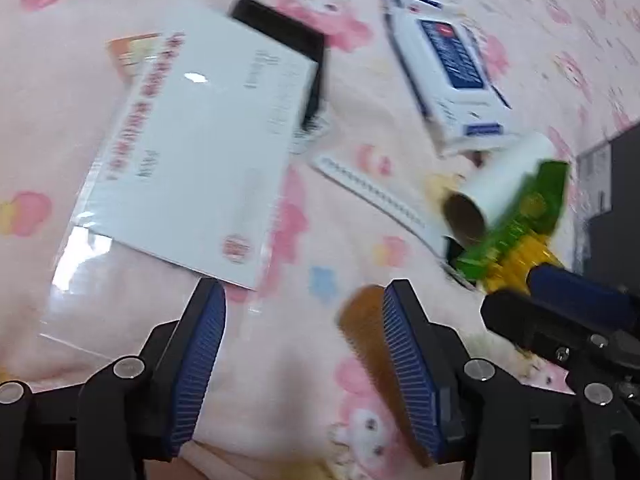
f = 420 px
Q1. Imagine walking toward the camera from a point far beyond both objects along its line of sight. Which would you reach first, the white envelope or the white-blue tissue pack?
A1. the white-blue tissue pack

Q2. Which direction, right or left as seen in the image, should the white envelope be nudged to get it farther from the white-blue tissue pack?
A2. left

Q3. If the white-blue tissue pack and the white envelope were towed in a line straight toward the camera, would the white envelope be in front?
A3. yes

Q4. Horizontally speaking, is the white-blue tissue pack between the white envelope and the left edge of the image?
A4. no

